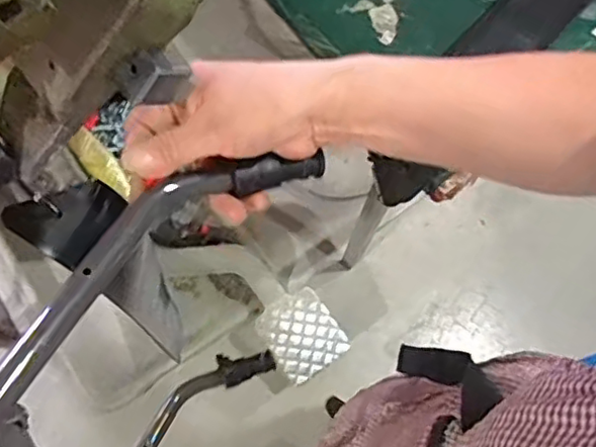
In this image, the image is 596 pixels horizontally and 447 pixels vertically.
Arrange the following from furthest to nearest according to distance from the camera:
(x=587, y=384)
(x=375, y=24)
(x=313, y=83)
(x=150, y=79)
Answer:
(x=375, y=24) → (x=313, y=83) → (x=587, y=384) → (x=150, y=79)

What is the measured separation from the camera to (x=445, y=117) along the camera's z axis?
0.365 metres

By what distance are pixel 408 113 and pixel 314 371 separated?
0.936 meters

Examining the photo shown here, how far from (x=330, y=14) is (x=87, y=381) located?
936mm

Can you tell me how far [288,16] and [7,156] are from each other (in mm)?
404

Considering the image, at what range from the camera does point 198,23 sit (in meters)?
1.478

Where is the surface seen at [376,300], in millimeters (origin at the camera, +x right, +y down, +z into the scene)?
(171, 168, 1384)

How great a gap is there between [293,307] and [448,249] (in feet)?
1.225

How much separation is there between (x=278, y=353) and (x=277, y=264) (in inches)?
8.85

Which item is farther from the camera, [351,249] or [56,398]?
[351,249]

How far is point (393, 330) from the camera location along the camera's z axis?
4.515 feet

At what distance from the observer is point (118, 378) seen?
129.0cm

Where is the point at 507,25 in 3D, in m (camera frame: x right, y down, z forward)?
(0.207, -0.195, 0.634)

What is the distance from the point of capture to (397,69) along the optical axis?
36.4 cm

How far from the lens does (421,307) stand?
1383mm

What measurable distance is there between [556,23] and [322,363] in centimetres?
79.4

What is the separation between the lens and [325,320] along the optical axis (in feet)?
4.149

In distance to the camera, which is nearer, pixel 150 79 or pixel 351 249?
pixel 150 79

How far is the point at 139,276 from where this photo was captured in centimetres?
124.6

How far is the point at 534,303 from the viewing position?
136.2 cm

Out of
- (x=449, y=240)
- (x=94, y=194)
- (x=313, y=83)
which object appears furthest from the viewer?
(x=449, y=240)

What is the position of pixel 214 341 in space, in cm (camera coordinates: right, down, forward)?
(-17.6, 24.7, 132.3)

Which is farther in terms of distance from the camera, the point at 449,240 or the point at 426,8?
the point at 449,240
